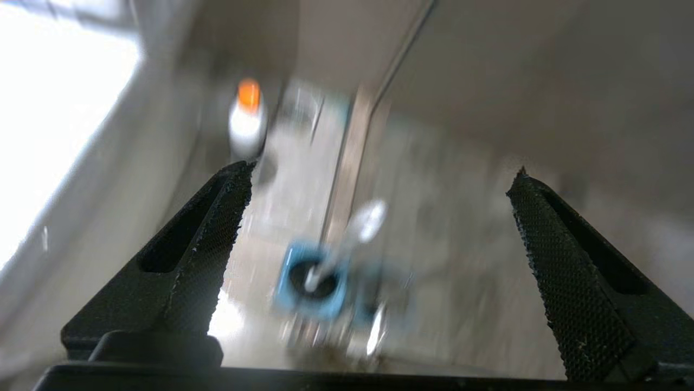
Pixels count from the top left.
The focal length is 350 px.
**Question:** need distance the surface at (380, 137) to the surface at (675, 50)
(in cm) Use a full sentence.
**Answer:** Measured point to point, the surface at (380, 137) and the surface at (675, 50) are 51.8 cm apart.

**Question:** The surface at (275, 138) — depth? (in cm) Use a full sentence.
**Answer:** The distance from the camera to the surface at (275, 138) is 77.1 cm.

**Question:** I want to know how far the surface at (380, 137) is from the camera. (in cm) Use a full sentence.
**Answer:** From the look of it, the surface at (380, 137) is 79.9 cm from the camera.

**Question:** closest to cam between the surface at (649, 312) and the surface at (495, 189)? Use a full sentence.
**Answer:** Comparing the surface at (649, 312) with the surface at (495, 189), the nearer to the camera is the surface at (649, 312).

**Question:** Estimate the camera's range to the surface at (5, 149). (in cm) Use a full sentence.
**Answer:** The surface at (5, 149) is at a depth of 26.6 cm.

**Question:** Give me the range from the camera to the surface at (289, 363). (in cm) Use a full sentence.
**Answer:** The distance between the camera and the surface at (289, 363) comes out to 64.9 cm.

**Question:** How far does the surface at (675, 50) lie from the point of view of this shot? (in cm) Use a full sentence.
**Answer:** The estimated depth of the surface at (675, 50) from the camera is 55.2 cm.

